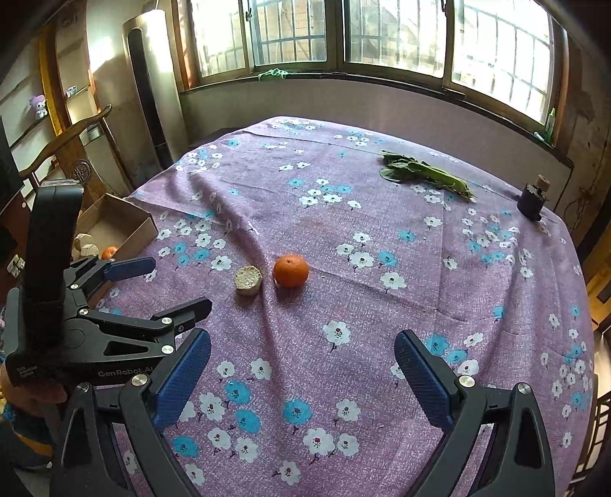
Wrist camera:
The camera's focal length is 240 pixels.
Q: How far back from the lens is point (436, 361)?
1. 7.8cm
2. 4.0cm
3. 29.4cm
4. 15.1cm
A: 1. 7.8cm
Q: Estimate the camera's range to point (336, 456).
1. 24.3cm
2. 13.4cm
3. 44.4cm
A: 2. 13.4cm
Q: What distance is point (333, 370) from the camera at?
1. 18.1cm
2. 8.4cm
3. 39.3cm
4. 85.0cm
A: 1. 18.1cm
